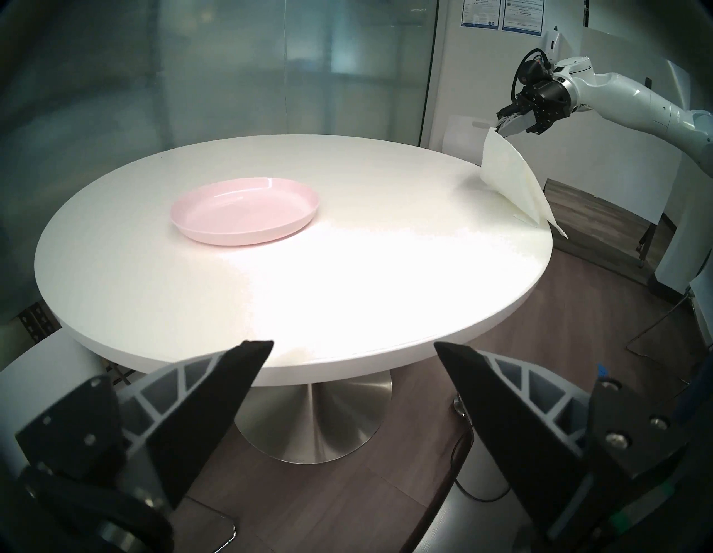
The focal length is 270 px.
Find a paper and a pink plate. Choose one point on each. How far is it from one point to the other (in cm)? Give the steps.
Paper: pixel (506, 171), depth ~ 38.8 cm
Pink plate: pixel (238, 212), depth ~ 34.8 cm
Offset across the image ~ 38.9 cm
Depth offset = 38.8 - 34.8 = 4.0 cm
Distance = sqrt(offset across the image**2 + depth offset**2) = sqrt(38.9**2 + 4.0**2) = 39.1 cm
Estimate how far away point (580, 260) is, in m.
1.84
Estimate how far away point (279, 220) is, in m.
0.33
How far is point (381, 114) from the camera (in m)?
1.55
